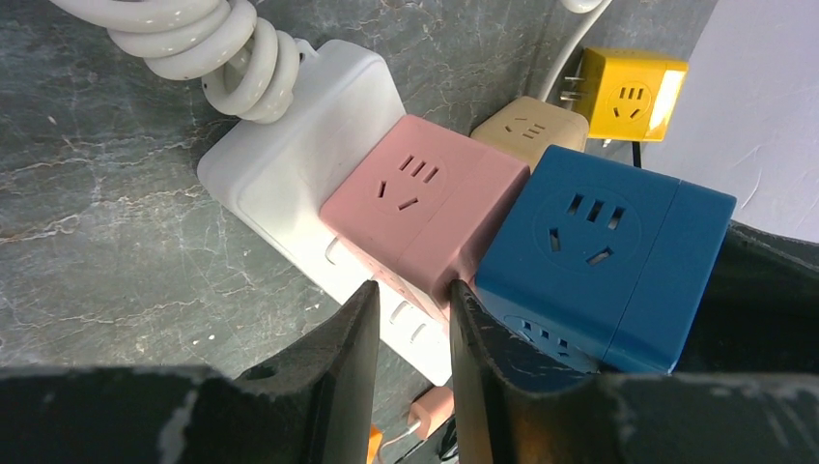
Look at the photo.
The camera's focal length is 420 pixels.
How far apart are the fingertips and the tan cube at pixel 526,130? Tell me briefly. It's 6.1 inches.
From the fingertips, how far forward (along the gripper axis) is the yellow cube at pixel 633,94? Tell me briefly. Approximately 7.4 inches.
Can you tell how far the blue cube at pixel 604,251 is from the camera? Tell me briefly. 5.0 inches, roughly.
Left of the end effector or right of it, where's the yellow cube at pixel 633,94? Tell me briefly. Looks like right.
what depth is the strip at pixel 290,155 at
Tell me briefly. It's 5.6 inches away.
